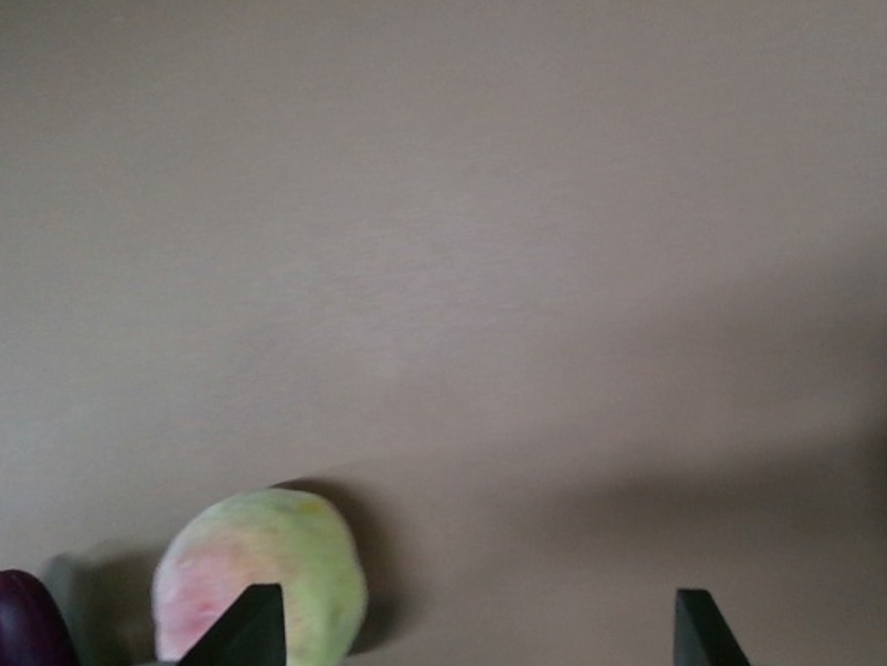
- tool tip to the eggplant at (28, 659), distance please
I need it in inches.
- 9.4 inches
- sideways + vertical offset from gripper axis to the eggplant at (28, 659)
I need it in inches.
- 7.8 inches to the left; 3.1 inches down
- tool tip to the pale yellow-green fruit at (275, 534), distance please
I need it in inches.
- 4.5 inches
